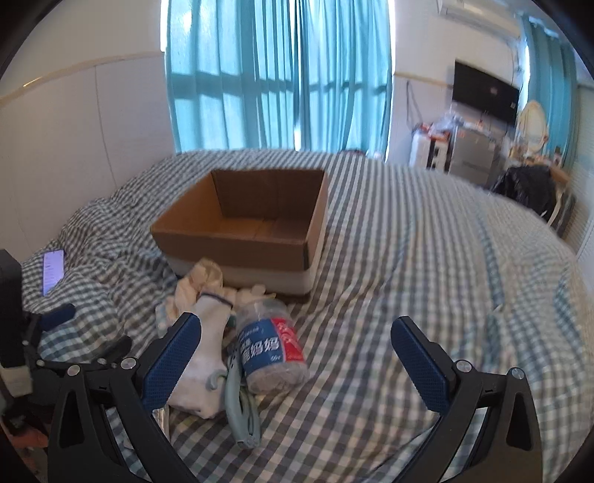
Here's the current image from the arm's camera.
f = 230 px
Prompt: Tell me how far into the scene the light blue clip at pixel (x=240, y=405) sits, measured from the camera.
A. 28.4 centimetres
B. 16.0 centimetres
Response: B. 16.0 centimetres

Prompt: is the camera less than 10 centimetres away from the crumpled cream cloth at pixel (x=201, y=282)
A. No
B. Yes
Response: A. No

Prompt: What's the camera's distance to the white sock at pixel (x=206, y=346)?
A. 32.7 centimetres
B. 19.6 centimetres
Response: B. 19.6 centimetres

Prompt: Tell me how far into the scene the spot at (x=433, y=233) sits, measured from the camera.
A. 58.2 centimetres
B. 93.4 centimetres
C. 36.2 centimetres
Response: C. 36.2 centimetres

